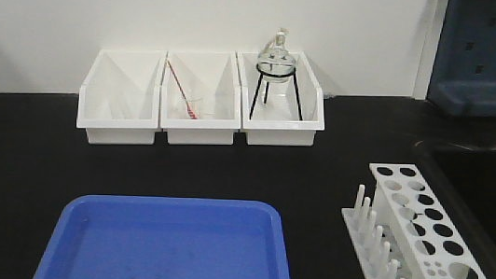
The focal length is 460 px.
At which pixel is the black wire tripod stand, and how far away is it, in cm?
(300, 113), 99.4 cm
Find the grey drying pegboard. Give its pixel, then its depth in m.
(465, 79), 1.038 m
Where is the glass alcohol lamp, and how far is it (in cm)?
(277, 67), 94.0 cm
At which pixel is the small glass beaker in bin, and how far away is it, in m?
(193, 102), 1.043 m
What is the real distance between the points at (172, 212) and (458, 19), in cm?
73.0
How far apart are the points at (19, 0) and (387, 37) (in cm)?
83.4
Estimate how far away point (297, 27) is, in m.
1.03
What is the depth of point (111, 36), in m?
1.04
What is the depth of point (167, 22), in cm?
103.1
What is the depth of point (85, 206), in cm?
72.5
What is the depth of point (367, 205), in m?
0.68
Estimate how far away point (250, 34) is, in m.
1.04
